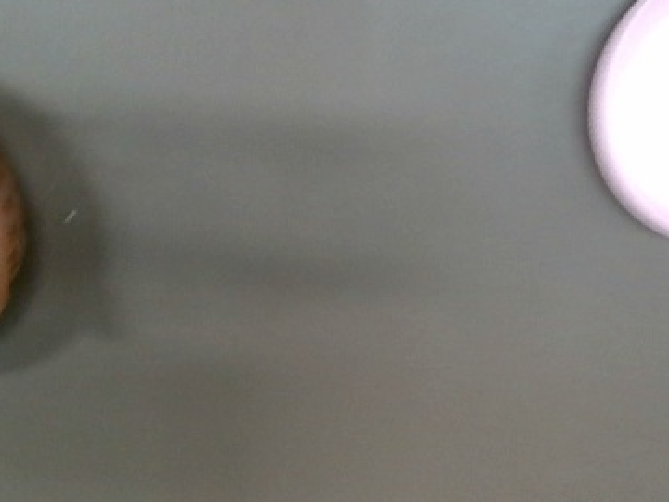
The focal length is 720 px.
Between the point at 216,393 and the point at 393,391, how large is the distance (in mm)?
146

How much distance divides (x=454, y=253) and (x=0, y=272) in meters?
0.323

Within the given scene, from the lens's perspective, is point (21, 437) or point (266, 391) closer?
point (266, 391)

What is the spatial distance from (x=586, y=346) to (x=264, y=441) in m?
0.273

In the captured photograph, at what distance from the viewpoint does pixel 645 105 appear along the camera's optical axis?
476 millimetres

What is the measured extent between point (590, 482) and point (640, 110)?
11.72 inches

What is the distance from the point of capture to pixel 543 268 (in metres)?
0.527

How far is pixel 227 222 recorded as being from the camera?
56.0cm

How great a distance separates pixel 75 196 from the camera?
577mm

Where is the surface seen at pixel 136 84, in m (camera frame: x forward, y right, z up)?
(0.545, -0.145, 0.123)

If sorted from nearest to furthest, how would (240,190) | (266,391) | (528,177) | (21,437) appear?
(528,177) < (240,190) < (266,391) < (21,437)

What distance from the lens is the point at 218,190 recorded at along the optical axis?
555mm

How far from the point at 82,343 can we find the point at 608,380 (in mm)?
425

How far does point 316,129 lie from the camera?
1.738ft

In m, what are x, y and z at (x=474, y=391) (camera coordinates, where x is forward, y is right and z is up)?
(0.561, 0.111, -0.111)

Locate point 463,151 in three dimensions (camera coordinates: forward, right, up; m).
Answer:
(0.515, 0.094, 0.072)

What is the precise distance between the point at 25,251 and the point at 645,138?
482mm

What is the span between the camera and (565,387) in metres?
0.548

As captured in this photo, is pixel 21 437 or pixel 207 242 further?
pixel 21 437

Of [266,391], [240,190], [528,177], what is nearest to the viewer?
[528,177]

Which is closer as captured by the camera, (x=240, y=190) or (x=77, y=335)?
(x=240, y=190)

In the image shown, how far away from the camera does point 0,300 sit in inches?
21.04

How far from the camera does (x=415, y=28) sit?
499 mm
